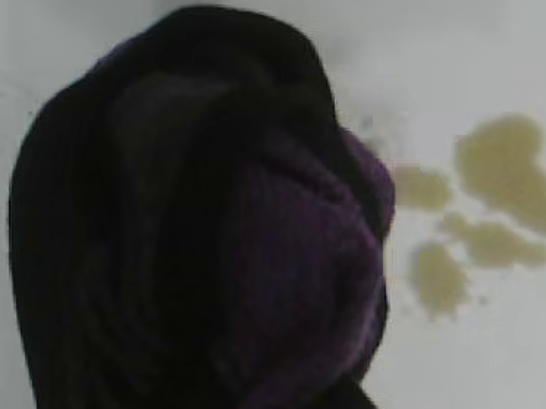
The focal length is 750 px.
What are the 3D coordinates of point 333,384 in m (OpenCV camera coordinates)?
(0.008, 0.024, 0.102)

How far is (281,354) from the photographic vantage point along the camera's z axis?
97mm

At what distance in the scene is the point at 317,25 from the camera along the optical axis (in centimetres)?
24.4

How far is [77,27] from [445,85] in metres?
0.123

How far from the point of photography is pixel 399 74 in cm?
24.1

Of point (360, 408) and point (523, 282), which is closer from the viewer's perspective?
point (360, 408)

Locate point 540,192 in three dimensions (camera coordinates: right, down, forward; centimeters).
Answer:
(8.2, -0.4, 23.6)

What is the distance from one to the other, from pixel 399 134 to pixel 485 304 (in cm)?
6.0

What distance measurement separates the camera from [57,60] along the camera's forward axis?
25.5 cm

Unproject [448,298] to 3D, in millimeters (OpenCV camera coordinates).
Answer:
(55, 30, 241)

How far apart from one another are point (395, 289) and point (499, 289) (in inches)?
1.24

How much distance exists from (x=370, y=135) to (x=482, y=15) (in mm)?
50

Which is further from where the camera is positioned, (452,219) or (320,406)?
(452,219)

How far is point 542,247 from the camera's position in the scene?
0.777 ft

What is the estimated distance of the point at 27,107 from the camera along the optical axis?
0.843 feet

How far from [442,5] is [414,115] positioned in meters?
0.035

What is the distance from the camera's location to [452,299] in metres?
0.240

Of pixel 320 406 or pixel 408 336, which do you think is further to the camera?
pixel 408 336

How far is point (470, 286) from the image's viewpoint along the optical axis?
240 mm

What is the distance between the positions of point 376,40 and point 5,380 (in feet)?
0.562

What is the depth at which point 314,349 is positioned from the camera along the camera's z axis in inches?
3.90
